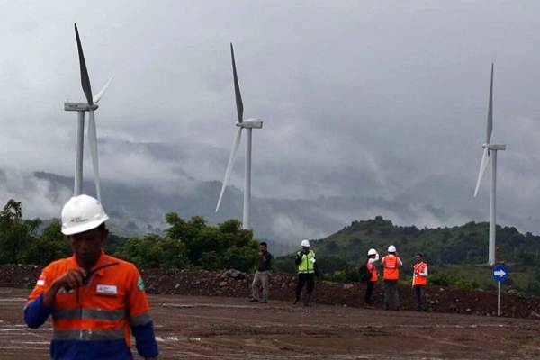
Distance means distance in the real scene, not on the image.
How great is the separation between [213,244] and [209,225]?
1.68 metres

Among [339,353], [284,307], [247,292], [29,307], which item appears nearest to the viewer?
[29,307]

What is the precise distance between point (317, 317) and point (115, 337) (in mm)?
20917

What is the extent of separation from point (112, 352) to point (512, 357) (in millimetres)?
13954

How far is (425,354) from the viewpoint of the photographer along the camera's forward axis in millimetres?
18719

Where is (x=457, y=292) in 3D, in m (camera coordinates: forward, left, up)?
(34.34, -6.00, -3.61)

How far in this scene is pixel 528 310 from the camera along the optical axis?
108 ft

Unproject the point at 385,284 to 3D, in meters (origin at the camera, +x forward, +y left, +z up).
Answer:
(31.98, -3.45, -3.12)

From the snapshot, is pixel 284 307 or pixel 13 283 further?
pixel 13 283

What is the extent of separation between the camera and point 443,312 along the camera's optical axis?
3300cm

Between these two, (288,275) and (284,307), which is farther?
(288,275)

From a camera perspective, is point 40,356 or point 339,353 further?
point 339,353

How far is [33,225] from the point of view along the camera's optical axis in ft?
160

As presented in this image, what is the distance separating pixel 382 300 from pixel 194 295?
646 centimetres

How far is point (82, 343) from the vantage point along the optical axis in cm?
611

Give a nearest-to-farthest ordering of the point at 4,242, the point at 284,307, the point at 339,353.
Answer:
the point at 339,353 → the point at 284,307 → the point at 4,242

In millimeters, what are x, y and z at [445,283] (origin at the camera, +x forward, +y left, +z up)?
(41406, -6787, -4010)

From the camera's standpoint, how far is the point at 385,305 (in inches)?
1267

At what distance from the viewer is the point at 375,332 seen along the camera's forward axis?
2269cm

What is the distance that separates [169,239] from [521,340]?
102 ft

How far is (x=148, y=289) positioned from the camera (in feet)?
123

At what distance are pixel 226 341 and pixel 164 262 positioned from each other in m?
30.1

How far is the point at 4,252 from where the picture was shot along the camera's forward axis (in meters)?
47.8
